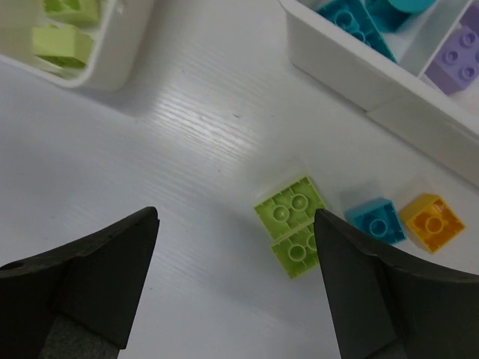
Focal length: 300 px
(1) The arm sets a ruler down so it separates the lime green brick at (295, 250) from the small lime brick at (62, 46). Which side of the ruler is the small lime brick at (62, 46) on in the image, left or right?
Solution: Left.
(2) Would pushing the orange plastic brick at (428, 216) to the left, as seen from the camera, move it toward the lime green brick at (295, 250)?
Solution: Yes.
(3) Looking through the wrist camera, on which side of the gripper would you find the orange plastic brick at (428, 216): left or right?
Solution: Right.
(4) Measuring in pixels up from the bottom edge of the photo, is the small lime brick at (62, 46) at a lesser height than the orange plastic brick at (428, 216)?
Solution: No.
